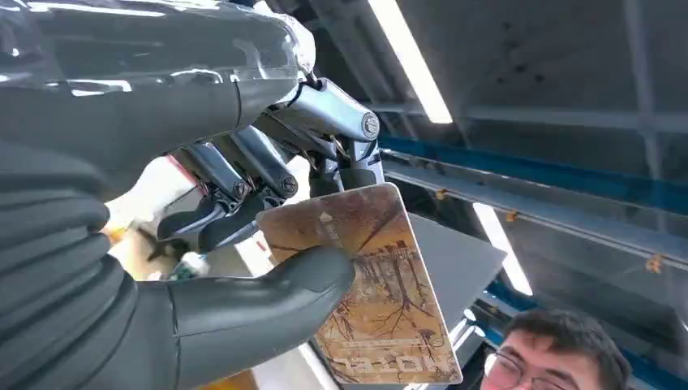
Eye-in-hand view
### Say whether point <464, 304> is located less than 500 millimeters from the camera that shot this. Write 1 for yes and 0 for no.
1

